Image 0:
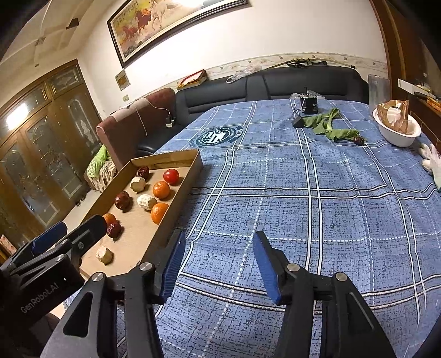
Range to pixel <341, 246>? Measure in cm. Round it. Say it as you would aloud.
Fifteen centimetres

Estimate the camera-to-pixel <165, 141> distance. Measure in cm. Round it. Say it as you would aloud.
One hundred forty-six centimetres

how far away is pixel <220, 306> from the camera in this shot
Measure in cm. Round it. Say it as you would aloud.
Fourteen centimetres

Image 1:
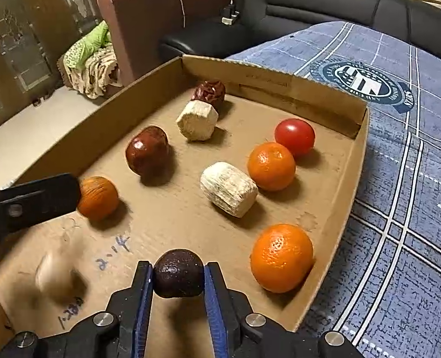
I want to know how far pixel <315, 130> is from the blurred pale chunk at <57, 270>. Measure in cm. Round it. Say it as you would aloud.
Twenty-three centimetres

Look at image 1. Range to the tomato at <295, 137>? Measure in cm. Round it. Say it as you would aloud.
Nineteen centimetres

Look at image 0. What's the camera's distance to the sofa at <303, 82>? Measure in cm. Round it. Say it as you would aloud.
Ninety-six centimetres

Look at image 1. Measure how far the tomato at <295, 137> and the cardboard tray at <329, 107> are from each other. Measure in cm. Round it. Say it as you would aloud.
Six centimetres

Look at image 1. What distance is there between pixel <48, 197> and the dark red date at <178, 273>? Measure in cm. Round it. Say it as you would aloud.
Seven centimetres

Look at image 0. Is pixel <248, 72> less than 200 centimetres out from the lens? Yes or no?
Yes

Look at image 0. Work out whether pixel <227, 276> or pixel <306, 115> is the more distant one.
Pixel <306, 115>

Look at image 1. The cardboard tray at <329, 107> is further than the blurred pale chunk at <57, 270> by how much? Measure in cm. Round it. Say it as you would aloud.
Nine centimetres

